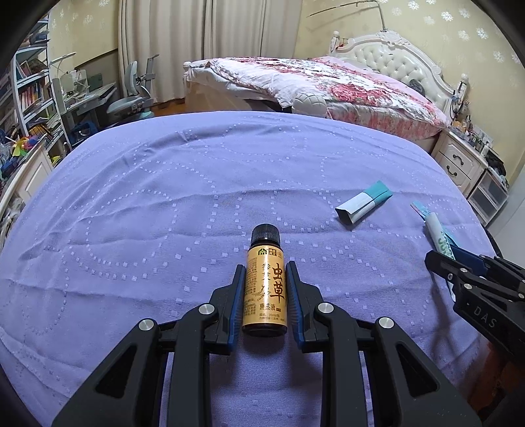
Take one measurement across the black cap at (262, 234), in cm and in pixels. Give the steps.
True size: about 1.8 cm
Opposite edges: (252, 234), (279, 235)
Apparent size = sqrt((279 - 252)^2 + (235 - 234)^2) = 27 px
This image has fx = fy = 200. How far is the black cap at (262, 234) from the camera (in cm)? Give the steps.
Depth = focal length * true size / apparent size = 200 * 1.8 / 27 = 13.3 cm
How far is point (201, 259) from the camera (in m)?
0.131
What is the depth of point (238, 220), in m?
0.157
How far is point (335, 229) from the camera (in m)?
0.158
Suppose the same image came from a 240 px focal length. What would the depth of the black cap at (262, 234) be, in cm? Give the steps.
Depth = focal length * true size / apparent size = 240 * 1.8 / 27 = 16.0 cm
